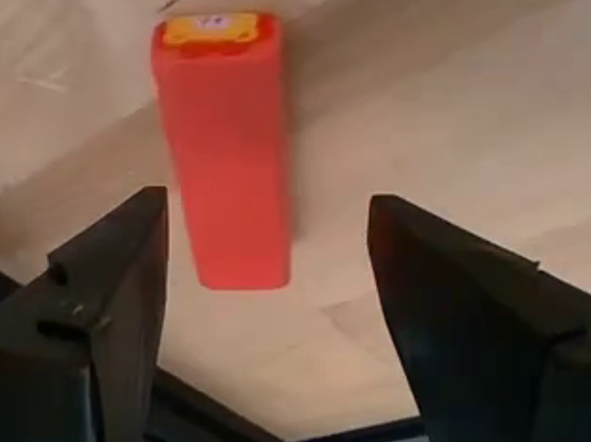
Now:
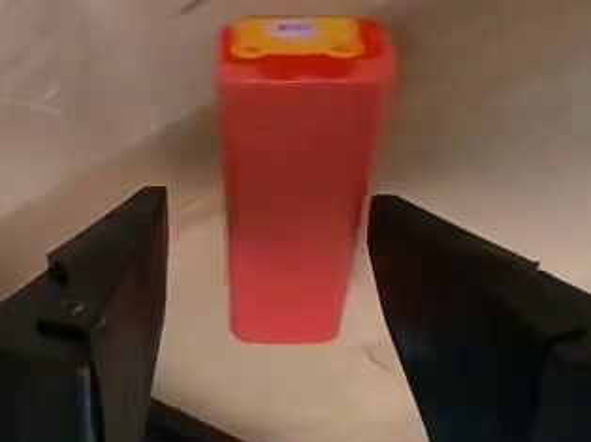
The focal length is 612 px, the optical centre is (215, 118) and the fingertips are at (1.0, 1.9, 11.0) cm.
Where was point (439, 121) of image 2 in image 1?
[353, 100]
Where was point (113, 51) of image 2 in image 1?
[107, 41]
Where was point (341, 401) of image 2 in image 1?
[301, 352]
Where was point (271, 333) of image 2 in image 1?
[231, 281]
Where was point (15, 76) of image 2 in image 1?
[31, 59]
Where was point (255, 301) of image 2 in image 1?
[213, 253]
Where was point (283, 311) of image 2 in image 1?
[238, 260]
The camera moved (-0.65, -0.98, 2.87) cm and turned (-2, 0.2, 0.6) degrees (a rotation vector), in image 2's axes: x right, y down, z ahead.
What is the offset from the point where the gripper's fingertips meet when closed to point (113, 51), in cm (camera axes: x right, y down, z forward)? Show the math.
Match in image 1: (107, 41)
Lens distortion: small
Without the rotation = (107, 41) rotated by (2, -0.2, -0.6) degrees = (103, 20)
Shift in y = 20 − 51 = -31 px
Pixels from centre = 20 − 118 = -98 px
Depth = (focal length × move down − pixels from centre × move ahead) ÷ shift = (612 × (-0.98) − (-98) × 2.87) ÷ (-31) = (-599.76 − (-281.26)) ÷ (-31) = -318.5 ÷ (-31) = 10.3 cm
Right of the camera = (x − centre x) × depth ÷ focal length = (113 − 215) × 10.3 ÷ 612 = -1.7 cm
Down from the camera = (y − centre y) × depth ÷ focal length = (51 − 118) × 10.3 ÷ 612 = -1.1 cm
From the fingertips = (right, down, depth) − fingertips = (-1.7, -1.1, 10.3) − (1.0, 1.9, 11.0) = (-2.7, -3.0, -0.7) cm
Is that point where the fingertips would close? no
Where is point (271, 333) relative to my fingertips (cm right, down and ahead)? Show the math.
Match in image 1: (231, 281)
Lens distortion: small
Without the rotation = (231, 281) rotated by (2, -0.2, -0.6) degrees = (230, 258)
Shift in y = 258 − 333 = -75 px
Pixels from centre = 258 − 118 = 140 px
Depth = (focal length × move down − pixels from centre × move ahead) ÷ shift = (612 × (-0.98) − 140 × 2.87) ÷ (-75) = (-599.76 − 401.8) ÷ (-75) = -1001.56 ÷ (-75) = 13.4 cm
Right of the camera = (x − centre x) × depth ÷ focal length = (271 − 215) × 13.4 ÷ 612 = 1.2 cm
Down from the camera = (y − centre y) × depth ÷ focal length = (333 − 118) × 13.4 ÷ 612 = 4.7 cm
From the fingertips = (right, down, depth) − fingertips = (1.2, 4.7, 13.4) − (1.0, 1.9, 11.0) = (0.2, 2.8, 2.4) cm
Is that point where the fingertips would close? no
